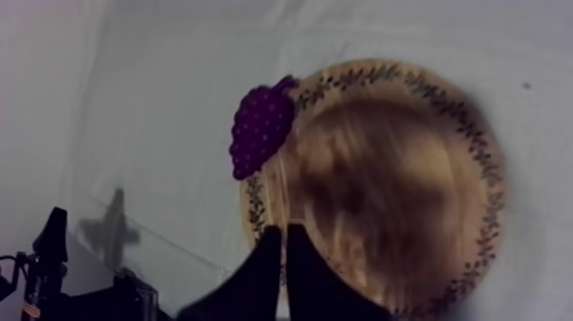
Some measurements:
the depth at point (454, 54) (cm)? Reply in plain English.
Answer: The camera is 31.9 centimeters from point (454, 54).
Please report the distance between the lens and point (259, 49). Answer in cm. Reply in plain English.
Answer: Maybe 41.9 centimeters.
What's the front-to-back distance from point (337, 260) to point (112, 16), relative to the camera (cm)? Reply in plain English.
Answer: Roughly 23.9 centimeters farther from the camera.
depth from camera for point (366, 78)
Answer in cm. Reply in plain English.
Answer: 35.3 centimeters from the camera.
